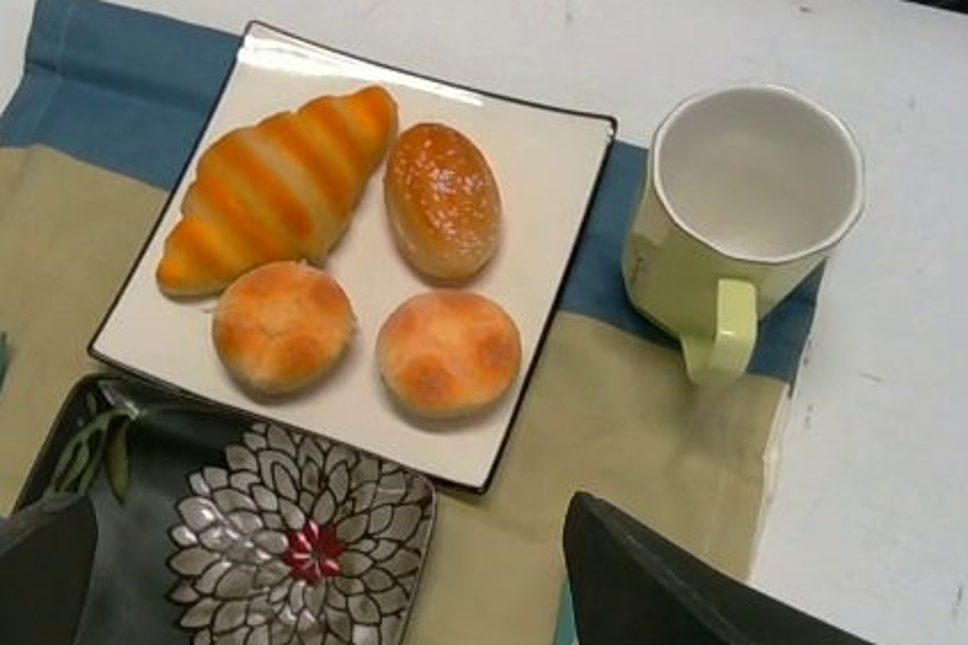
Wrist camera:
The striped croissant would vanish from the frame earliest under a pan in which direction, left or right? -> Right.
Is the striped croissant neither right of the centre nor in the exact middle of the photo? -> Yes.
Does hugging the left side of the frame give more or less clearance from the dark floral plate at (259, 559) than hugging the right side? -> Less.
